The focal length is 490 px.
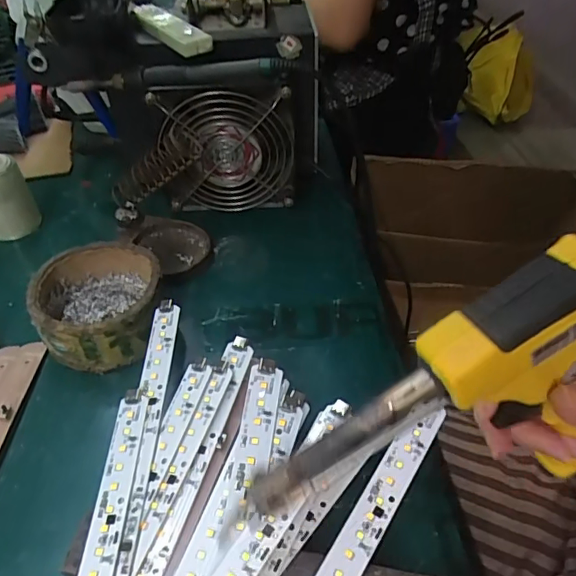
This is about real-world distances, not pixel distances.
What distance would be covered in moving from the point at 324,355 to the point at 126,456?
142mm

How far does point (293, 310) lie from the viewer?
368 mm

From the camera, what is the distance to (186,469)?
0.846 ft

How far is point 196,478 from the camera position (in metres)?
0.258

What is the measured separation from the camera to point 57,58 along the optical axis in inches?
15.18

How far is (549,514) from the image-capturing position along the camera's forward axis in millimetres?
381

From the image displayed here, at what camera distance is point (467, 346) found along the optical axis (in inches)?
7.29

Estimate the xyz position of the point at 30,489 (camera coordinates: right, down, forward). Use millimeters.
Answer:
(-144, 112, 276)

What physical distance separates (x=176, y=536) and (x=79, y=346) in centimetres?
13.7

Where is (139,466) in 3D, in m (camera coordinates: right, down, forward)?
(-0.077, 0.093, 0.258)

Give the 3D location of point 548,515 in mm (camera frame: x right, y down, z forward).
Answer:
(201, 175, 381)

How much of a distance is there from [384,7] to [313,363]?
1.941 feet

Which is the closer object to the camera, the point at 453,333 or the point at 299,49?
the point at 453,333

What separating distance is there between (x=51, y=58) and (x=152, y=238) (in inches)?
6.27

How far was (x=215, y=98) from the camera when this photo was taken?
37.2 cm

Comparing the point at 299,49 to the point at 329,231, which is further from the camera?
the point at 329,231

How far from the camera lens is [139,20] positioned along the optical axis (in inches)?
15.66

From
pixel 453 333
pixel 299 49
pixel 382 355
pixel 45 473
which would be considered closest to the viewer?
pixel 453 333

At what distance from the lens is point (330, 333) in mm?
354

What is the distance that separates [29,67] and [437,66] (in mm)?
680

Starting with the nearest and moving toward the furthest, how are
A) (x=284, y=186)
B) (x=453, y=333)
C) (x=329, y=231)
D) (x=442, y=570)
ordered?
(x=453, y=333), (x=442, y=570), (x=284, y=186), (x=329, y=231)

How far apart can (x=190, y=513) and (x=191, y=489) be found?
0.011 meters

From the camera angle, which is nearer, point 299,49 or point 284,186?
point 299,49
